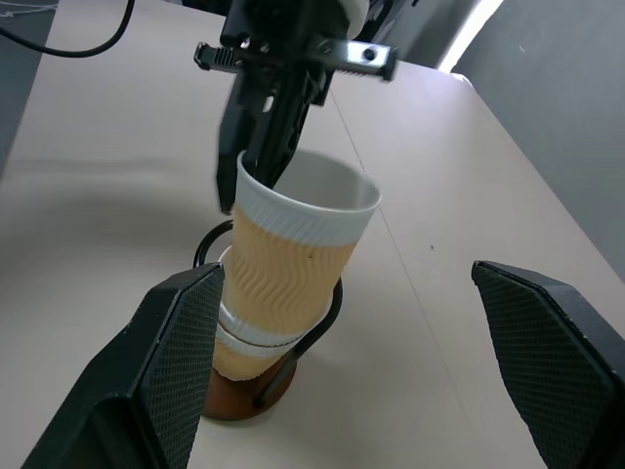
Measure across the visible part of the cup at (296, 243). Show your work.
True size ≈ 6.0 cm
Endpoints: (232, 237), (352, 250)
Size in pixels = √((352 - 232)² + (250 - 237)²) = 121 px
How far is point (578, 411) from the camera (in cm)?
6.4
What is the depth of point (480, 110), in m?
0.794
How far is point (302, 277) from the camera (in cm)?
18.9
